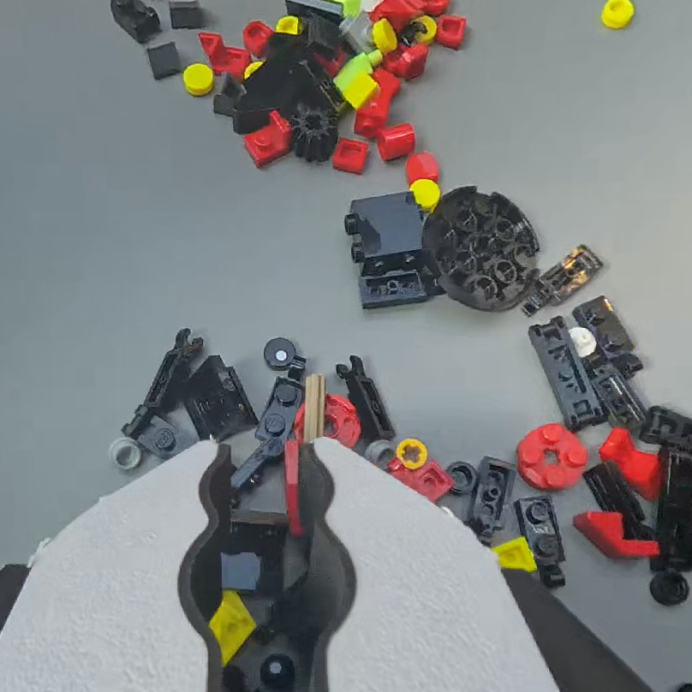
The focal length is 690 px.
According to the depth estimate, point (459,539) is 9.8 centimetres from the camera.
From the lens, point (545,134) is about 21.3 centimetres away.
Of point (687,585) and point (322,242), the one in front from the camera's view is point (687,585).
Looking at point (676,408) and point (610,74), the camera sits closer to point (676,408).
